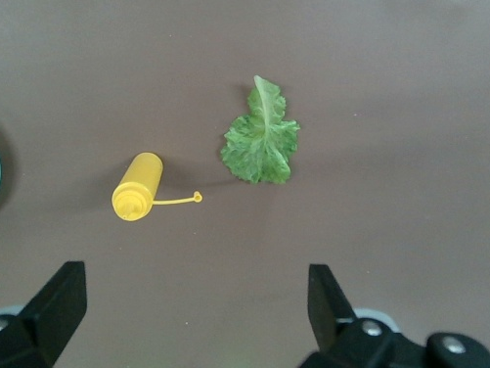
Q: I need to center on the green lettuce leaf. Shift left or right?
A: right
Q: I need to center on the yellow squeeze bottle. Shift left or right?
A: left
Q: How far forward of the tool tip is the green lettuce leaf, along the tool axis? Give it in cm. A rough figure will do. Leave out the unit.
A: 41
